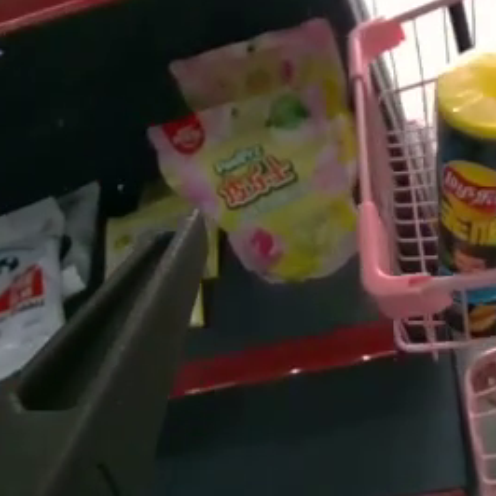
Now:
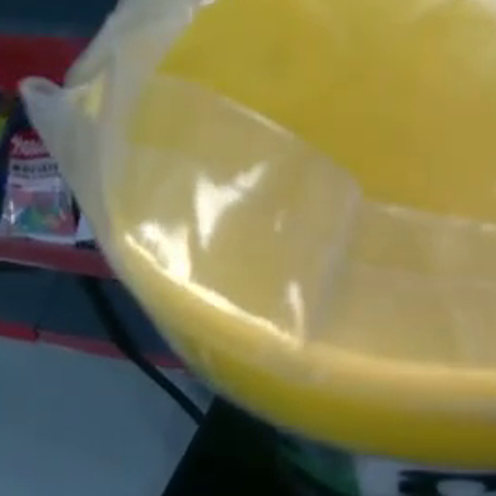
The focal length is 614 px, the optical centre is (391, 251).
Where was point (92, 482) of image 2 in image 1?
out of view
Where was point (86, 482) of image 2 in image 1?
out of view
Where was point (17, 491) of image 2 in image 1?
out of view
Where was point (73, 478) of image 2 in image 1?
out of view
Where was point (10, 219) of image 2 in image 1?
out of view
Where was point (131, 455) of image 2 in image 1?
out of view
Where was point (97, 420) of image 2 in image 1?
out of view
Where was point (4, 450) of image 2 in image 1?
out of view
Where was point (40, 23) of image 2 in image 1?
out of view
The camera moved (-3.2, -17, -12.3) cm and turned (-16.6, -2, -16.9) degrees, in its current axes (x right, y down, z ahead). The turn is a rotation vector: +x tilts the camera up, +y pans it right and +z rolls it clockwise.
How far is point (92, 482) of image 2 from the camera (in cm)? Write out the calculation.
Match in image 1: out of view, so can't triangulate
Estimated depth ≈ 119.9 cm
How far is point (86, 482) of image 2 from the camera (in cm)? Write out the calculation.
Match in image 1: out of view, so can't triangulate
Estimated depth ≈ 120.2 cm
